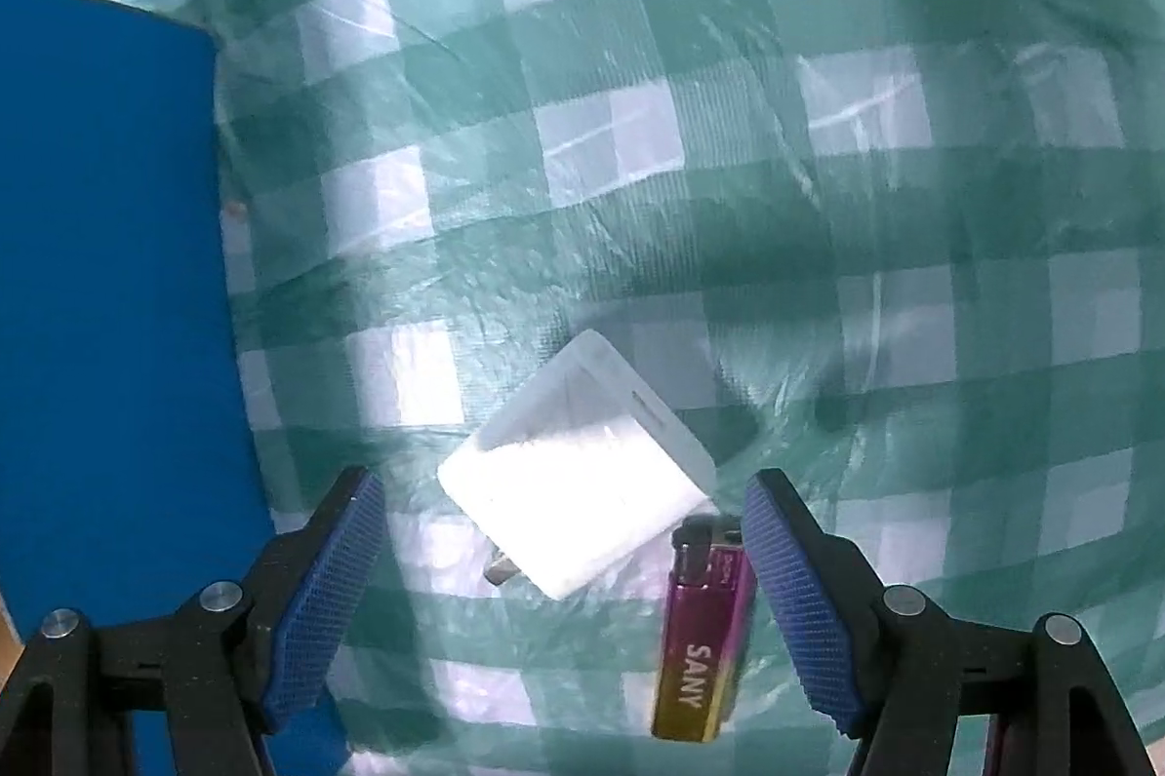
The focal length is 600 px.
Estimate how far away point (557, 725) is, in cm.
18.1
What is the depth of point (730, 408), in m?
0.151
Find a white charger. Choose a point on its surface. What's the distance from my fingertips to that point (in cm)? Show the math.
Where the fingertips would meet: pixel (566, 489), depth ≈ 12.9 cm
White charger: pixel (578, 474), depth ≈ 13.5 cm
Ahead = object depth - fingertip depth = 13.5 - 12.9 = 0.6 cm
Right of the fingertips ≈ 0.3 cm
Down from the fingertips ≈ -0.2 cm
Straight-line distance = √(ahead² + right² + down²) = √(0.6² + 0.3² + (-0.2)²) = 0.7 cm
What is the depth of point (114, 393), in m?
0.136
